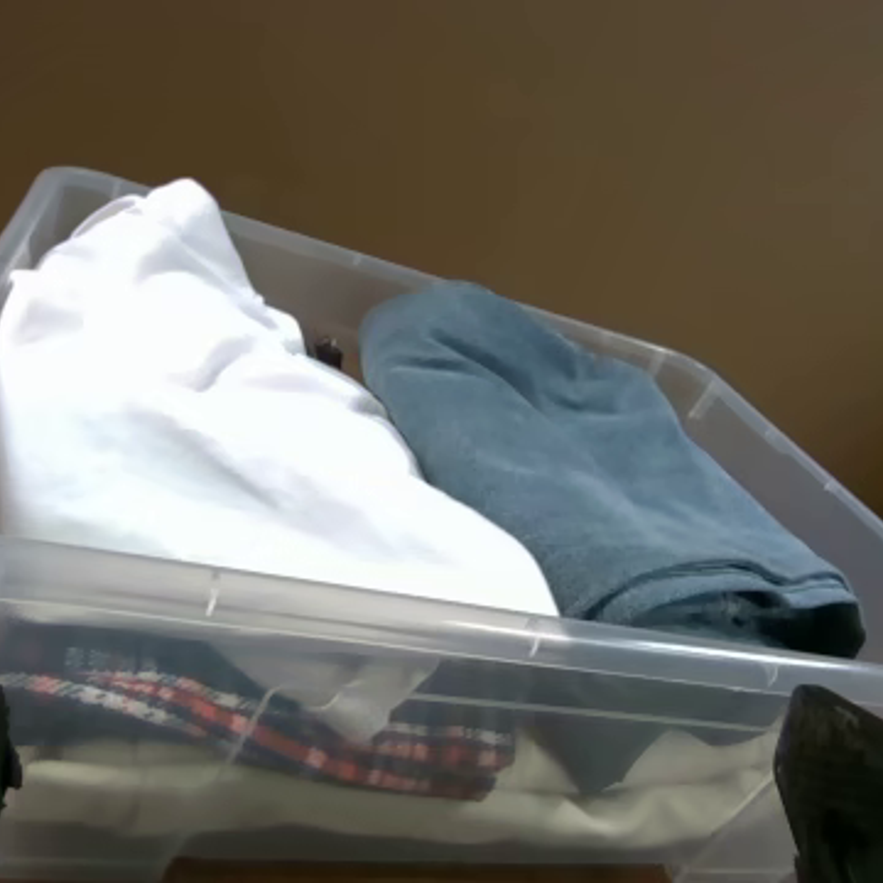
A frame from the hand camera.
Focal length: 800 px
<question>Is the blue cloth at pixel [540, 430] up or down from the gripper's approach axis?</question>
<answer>down</answer>
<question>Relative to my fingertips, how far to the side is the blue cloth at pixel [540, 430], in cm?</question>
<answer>right 5.9 cm</answer>
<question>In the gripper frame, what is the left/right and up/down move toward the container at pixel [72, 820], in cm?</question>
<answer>left 9.0 cm, down 11.6 cm</answer>
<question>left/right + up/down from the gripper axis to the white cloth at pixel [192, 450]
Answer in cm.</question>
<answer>left 6.0 cm, down 3.0 cm</answer>
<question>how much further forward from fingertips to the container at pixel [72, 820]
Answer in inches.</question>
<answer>about 3.1 in</answer>
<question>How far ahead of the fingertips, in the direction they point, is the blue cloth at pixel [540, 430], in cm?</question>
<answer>about 24.1 cm</answer>
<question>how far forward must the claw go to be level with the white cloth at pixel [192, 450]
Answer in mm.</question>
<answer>about 133 mm</answer>
